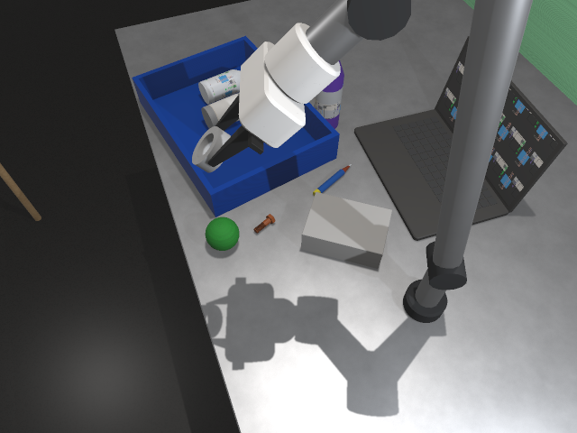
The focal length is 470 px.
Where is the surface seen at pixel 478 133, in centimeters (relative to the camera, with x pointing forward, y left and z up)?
(46.1, -18.7, 8.1)

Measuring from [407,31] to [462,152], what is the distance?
942 mm

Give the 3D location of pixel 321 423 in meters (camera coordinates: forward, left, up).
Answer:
(0.727, -0.051, -0.322)

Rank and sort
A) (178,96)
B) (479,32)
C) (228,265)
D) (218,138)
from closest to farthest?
(479,32) < (218,138) < (228,265) < (178,96)

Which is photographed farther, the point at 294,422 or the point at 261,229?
the point at 261,229

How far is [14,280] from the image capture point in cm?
188.7

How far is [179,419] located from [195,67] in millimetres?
1155

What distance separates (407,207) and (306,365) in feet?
1.246

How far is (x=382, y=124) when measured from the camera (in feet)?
3.543

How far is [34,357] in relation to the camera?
5.608ft

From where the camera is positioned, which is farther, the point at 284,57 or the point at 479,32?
the point at 284,57

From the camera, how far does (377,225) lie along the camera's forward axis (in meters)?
0.870

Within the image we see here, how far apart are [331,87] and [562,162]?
0.538m

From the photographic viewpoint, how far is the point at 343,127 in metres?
1.091

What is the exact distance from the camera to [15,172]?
2204 mm

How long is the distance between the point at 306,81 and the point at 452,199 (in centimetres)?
23.8

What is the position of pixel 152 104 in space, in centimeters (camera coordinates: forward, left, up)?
(102.5, 29.7, 24.6)

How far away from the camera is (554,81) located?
1.175 meters

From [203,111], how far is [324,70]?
0.670 m

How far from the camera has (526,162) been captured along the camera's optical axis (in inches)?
34.36

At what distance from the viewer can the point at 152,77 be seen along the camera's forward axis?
109.2cm

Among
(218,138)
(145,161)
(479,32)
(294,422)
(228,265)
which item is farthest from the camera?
(145,161)

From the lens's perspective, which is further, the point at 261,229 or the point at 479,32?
the point at 261,229
